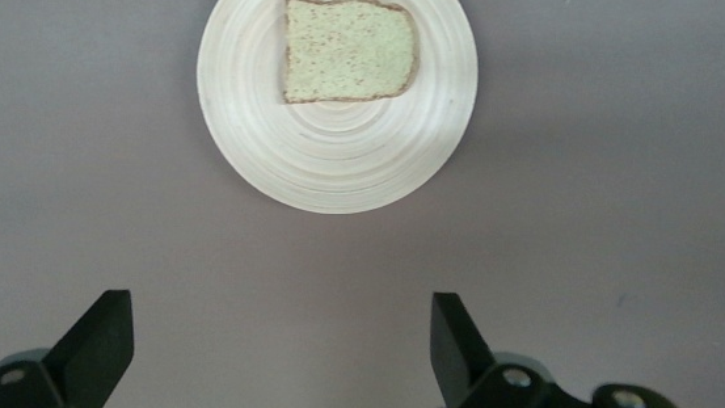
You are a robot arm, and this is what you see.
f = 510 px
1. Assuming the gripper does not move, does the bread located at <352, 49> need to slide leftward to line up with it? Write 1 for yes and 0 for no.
1
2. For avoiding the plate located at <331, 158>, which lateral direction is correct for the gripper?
Left
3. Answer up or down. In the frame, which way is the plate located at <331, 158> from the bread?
Down
